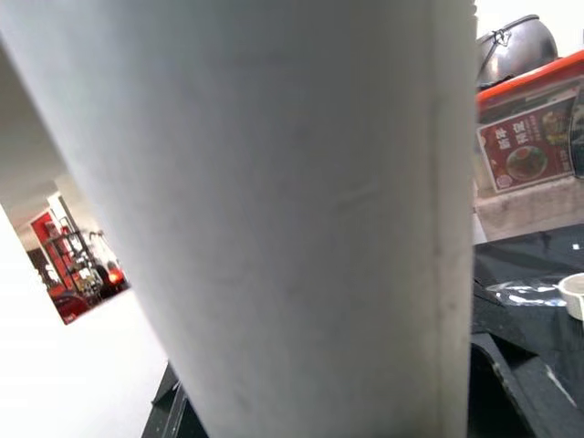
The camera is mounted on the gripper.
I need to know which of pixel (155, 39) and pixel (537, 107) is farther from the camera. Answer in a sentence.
Between pixel (537, 107) and pixel (155, 39), the one that lies farther from the camera is pixel (537, 107).
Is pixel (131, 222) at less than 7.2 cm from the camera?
Yes.
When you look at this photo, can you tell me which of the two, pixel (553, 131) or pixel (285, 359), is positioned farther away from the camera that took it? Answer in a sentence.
Of pixel (553, 131) and pixel (285, 359), the more distant from the viewpoint is pixel (553, 131).
